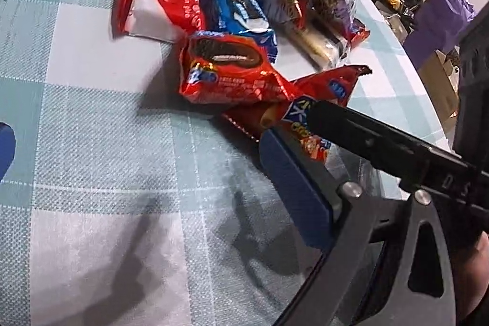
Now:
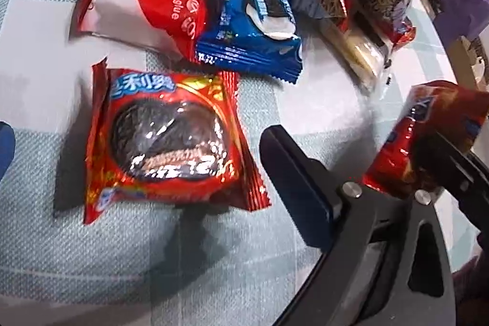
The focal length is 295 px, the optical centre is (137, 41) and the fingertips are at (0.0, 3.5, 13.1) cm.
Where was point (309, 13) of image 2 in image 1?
[276, 19]
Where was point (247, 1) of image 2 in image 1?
[233, 11]
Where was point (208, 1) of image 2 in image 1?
[205, 13]
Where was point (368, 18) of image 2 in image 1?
[324, 22]
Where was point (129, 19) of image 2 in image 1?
[157, 19]
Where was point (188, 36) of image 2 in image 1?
[196, 28]
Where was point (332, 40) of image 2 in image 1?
[295, 38]
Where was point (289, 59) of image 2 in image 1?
[267, 46]
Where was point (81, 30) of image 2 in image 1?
[124, 30]
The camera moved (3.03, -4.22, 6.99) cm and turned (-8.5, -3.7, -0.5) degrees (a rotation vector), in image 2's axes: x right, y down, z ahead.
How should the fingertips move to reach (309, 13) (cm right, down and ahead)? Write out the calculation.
Match in image 1: (276, 19)
Lens distortion: large, but it mostly cancels out here
Corrected for the turn = (276, 19) rotated by (8.5, 3.7, 0.5) degrees = (304, -26)
Parallax in y = -26 - 13 = -39 px
Pixels from centre = -26 - 41 = -67 px
Depth = (focal length * move down - pixels from centre * move ahead) / parallax = (295 * (-4.22) - (-67) * 6.99) / (-39) = (-1244.9 - (-468.33)) / (-39) = -776.57 / (-39) = 19.9 cm
Right of the camera ~ 13.3 cm
Down from the camera ~ -2.2 cm
Offset = (right, down, depth) - fingertips = (13.3, -2.2, 19.9) - (0.0, 3.5, 13.1) = (13.3, -5.7, 6.8) cm
Between the fingers? no
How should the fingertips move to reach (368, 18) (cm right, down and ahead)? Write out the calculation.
Match in image 1: (324, 22)
Lens distortion: large, but it mostly cancels out here
Corrected for the turn = (324, 22) rotated by (8.5, 3.7, 0.5) degrees = (357, -23)
Parallax in y = -23 - 18 = -41 px
Pixels from centre = -23 - 41 = -64 px
Depth = (focal length * move down - pixels from centre * move ahead) / parallax = (295 * (-4.22) - (-64) * 6.99) / (-41) = (-1244.9 - (-447.36)) / (-41) = -797.54 / (-41) = 19.5 cm
Right of the camera ~ 19.8 cm
Down from the camera ~ -2.0 cm
Offset = (right, down, depth) - fingertips = (19.8, -2.0, 19.5) - (0.0, 3.5, 13.1) = (19.8, -5.5, 6.4) cm
Between the fingers? no
